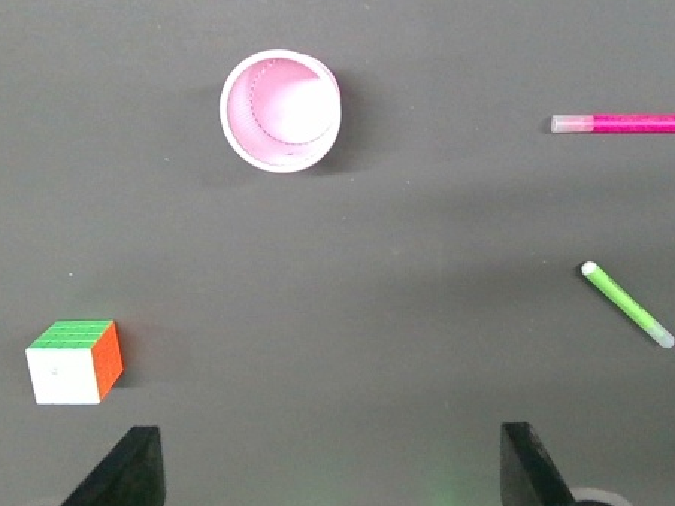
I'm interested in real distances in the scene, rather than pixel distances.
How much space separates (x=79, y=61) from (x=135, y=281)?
211mm

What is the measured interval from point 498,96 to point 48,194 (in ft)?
1.416

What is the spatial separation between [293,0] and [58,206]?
29.5cm

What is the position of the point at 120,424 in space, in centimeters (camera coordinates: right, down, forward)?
(-23.8, 18.9, 65.0)

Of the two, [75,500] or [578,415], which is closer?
[75,500]

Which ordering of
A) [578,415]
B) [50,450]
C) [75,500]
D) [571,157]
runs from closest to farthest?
[75,500] < [571,157] < [578,415] < [50,450]

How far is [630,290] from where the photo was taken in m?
0.572

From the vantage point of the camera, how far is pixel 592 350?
0.596 m

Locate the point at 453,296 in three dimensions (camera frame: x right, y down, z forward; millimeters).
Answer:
(118, 44, 582)

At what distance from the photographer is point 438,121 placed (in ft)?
1.719

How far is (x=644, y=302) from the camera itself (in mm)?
576

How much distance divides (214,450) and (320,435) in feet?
0.396

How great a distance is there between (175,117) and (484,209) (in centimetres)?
30.1

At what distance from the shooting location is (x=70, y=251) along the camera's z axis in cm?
58.3

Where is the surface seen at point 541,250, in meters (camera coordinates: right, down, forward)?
(0.202, -0.003, 0.562)

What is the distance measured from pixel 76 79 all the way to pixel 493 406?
0.526 metres

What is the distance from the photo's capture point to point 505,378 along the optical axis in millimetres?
612

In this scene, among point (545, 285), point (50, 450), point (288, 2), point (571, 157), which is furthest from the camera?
point (50, 450)

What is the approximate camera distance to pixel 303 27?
0.502 meters

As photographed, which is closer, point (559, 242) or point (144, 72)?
point (144, 72)

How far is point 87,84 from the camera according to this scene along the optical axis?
0.527 meters

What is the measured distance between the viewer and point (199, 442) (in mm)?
655

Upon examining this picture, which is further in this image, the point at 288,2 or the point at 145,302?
the point at 145,302
